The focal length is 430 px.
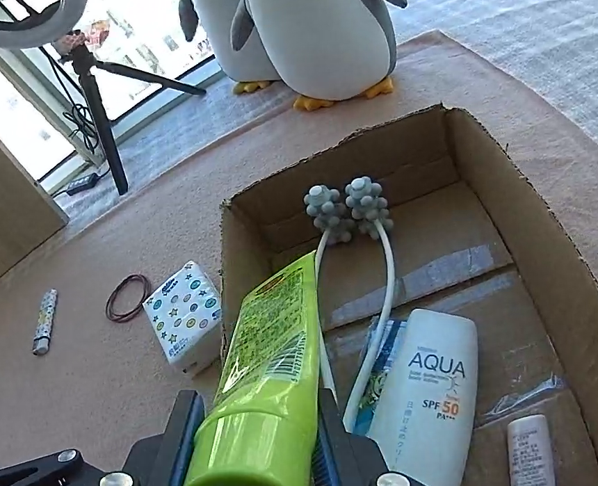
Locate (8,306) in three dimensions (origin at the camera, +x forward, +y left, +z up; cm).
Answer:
(49.3, 40.1, -7.9)

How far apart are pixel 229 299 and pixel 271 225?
8.4 cm

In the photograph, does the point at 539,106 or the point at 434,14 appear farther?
the point at 434,14

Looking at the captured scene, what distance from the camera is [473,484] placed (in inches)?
6.69

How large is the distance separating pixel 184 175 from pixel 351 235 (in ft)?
0.793

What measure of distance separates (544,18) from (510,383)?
425 mm

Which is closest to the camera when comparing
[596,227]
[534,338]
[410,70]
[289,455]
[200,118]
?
[289,455]

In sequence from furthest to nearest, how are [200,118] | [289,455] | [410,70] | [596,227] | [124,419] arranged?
[200,118] → [410,70] → [124,419] → [596,227] → [289,455]

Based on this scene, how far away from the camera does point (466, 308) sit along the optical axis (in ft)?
0.760

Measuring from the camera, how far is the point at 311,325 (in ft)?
0.435

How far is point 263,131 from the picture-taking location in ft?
1.474

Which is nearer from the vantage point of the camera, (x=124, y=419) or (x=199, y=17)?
(x=124, y=419)

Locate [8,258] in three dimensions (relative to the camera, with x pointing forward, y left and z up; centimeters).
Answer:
(55.1, 44.3, -1.4)

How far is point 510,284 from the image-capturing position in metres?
0.228

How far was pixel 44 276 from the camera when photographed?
1.593 feet

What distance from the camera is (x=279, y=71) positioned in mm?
409

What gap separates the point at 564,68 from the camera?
0.327 m

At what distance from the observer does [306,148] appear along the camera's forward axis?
0.396 meters

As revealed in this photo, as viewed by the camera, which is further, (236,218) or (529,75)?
(529,75)

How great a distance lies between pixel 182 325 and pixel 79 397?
0.462 ft

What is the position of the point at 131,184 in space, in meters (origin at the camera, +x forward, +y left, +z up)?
(0.519, 0.213, 0.079)

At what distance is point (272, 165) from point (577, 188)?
10.50 inches

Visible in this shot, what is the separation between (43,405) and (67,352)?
5.9cm
